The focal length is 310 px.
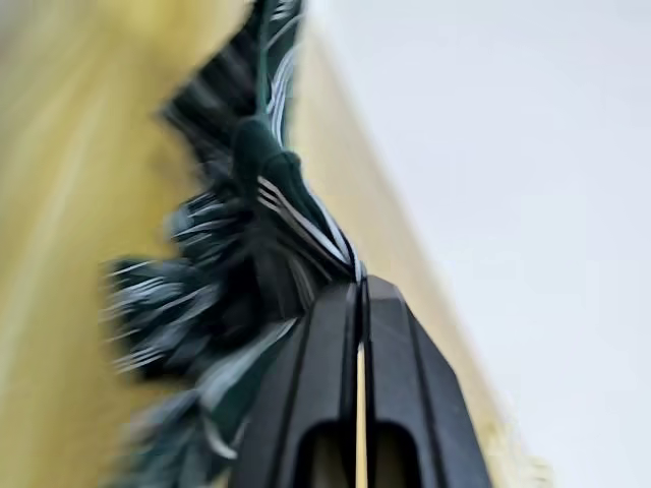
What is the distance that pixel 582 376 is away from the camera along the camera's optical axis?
624 millimetres

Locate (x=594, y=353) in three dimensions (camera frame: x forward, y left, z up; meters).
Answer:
(0.623, -0.528, -0.188)

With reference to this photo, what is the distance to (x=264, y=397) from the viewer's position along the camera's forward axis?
6.3 centimetres

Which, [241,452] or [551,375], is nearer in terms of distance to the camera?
[241,452]

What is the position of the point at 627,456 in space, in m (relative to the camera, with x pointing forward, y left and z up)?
(0.543, -0.534, -0.358)

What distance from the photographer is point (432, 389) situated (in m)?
0.061

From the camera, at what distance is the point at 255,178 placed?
0.121 m

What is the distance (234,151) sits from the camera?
13.7cm

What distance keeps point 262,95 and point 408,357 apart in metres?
0.145

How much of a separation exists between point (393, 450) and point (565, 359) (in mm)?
779

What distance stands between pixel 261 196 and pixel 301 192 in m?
0.017

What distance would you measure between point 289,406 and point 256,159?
0.316ft

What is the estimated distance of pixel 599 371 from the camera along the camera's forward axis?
0.609 m

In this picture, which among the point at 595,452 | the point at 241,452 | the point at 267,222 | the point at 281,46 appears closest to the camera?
the point at 241,452

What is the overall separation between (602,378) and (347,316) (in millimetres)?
778

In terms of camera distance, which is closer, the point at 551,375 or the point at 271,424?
the point at 271,424

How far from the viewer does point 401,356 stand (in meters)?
0.066

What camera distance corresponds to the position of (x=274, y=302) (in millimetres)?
134

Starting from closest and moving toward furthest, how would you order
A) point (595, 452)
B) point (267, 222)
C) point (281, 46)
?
point (267, 222) < point (281, 46) < point (595, 452)

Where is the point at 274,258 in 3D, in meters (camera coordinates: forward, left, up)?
(0.125, 0.024, 0.001)

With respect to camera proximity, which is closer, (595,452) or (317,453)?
(317,453)

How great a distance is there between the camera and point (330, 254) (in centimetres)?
10.6
